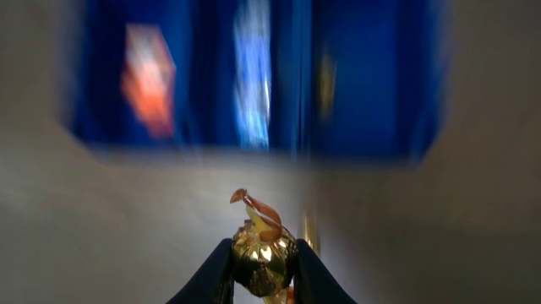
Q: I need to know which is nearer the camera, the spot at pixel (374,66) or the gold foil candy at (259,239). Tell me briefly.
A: The gold foil candy at (259,239), I think.
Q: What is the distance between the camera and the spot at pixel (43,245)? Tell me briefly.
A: Estimated at 326mm.
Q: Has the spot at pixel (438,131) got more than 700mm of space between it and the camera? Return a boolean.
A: false
